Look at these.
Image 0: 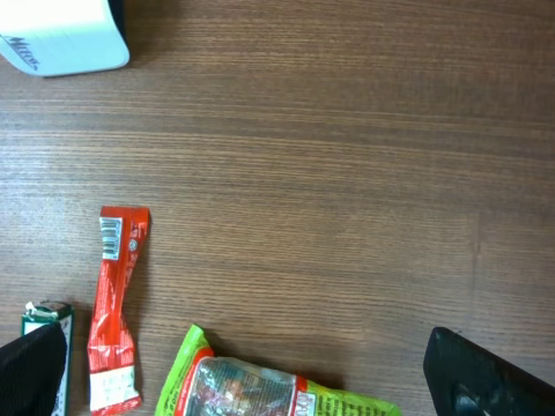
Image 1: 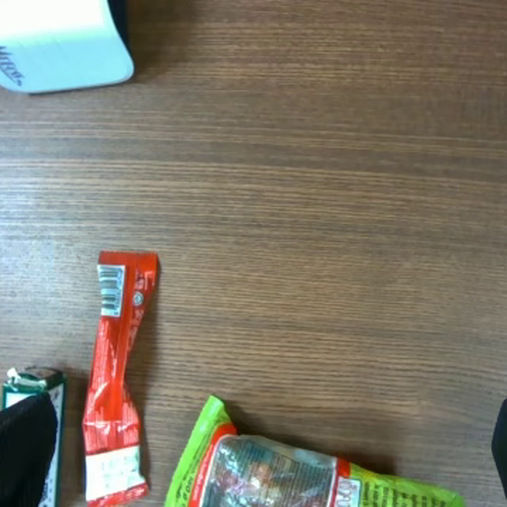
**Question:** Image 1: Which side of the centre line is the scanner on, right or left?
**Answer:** left

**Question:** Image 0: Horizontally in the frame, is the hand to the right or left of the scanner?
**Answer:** right

